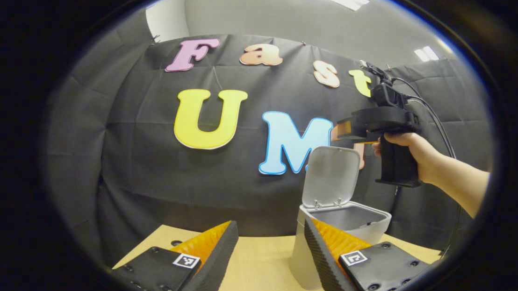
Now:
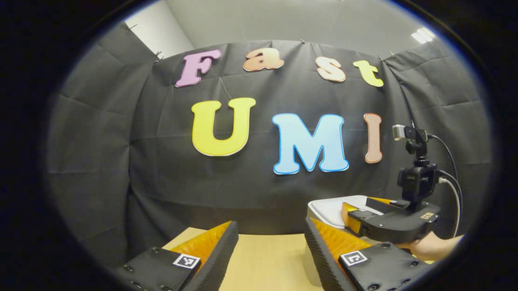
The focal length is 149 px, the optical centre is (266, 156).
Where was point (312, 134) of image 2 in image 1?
[301, 135]
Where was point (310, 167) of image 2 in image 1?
[296, 169]
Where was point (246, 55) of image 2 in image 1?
[244, 48]
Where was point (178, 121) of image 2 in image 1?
[161, 107]
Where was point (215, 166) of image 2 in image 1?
[196, 159]
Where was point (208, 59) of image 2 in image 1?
[205, 47]
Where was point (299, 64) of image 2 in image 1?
[297, 65]
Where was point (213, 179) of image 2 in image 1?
[192, 174]
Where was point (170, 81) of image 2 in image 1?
[161, 65]
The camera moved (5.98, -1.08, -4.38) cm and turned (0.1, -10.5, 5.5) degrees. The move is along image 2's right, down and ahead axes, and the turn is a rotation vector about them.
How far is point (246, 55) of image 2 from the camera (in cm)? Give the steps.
Same point in image 1: (244, 48)
Lens distortion: too large to triangulate
Estimated depth ≈ 80.3 cm
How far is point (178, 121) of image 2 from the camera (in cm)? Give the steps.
Same point in image 1: (161, 107)
Lens distortion: too large to triangulate
Estimated depth ≈ 74.5 cm
